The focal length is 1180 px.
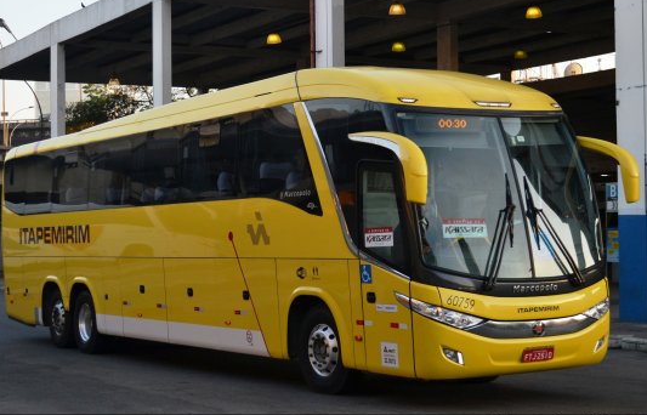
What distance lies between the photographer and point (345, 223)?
39.4ft

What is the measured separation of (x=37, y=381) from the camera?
1417 cm

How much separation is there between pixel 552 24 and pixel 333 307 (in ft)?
97.3

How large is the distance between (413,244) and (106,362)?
7.25 m

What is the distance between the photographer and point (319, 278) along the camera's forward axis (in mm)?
12447

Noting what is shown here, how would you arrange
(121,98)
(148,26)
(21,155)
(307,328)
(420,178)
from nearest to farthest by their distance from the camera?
(420,178) < (307,328) < (21,155) < (148,26) < (121,98)

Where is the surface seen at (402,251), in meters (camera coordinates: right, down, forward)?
(0.75, 0.42, 11.26)

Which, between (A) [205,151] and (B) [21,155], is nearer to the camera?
(A) [205,151]

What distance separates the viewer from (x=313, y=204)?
12.5 metres

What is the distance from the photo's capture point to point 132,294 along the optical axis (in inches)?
659

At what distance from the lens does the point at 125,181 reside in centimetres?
1703

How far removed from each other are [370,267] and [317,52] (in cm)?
1406

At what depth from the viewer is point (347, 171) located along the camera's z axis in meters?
12.0

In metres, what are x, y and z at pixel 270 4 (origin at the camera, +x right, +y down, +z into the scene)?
(-1.56, -5.94, 34.23)

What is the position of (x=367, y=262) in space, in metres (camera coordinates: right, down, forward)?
(0.43, 0.55, 11.71)

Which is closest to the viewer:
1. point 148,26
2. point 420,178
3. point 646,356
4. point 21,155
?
point 420,178

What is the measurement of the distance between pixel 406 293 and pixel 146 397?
3310 millimetres

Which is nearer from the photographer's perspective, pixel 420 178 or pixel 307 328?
pixel 420 178

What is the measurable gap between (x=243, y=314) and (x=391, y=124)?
3.56 meters

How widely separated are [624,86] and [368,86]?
9.69 metres

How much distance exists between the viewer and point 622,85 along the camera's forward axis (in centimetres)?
2040

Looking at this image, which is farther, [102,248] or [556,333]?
[102,248]

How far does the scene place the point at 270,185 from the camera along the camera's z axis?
13328 mm
